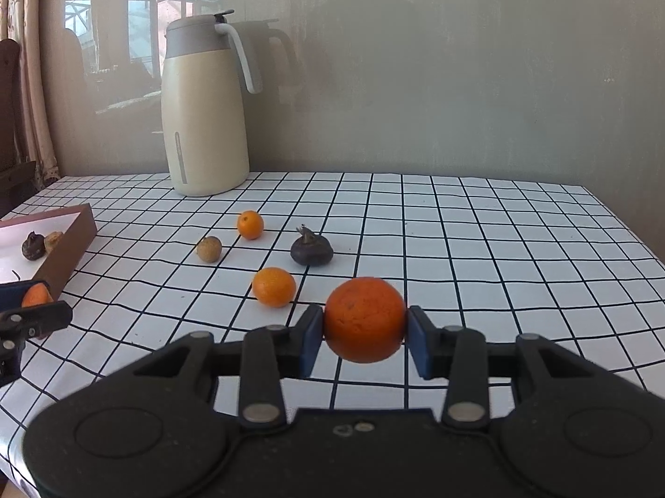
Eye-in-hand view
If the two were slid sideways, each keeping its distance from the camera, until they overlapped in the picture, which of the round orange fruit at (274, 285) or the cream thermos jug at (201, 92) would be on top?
the round orange fruit
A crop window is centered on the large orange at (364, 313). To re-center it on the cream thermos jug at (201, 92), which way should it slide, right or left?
left
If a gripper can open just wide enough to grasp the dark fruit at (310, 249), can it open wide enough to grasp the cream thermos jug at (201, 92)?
no
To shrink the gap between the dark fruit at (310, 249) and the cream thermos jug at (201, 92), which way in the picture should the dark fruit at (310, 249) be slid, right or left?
left
